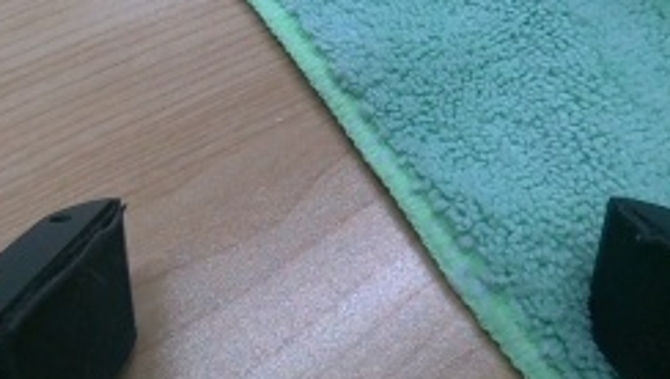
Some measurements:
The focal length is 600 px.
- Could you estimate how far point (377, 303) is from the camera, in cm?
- approx. 10.3 centimeters
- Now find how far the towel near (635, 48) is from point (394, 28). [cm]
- approx. 4.8 centimeters
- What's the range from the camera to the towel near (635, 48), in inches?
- approx. 4.8 inches
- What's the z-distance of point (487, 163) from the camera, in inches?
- approx. 4.0 inches
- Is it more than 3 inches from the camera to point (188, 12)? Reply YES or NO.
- YES
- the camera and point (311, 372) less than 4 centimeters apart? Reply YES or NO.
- NO
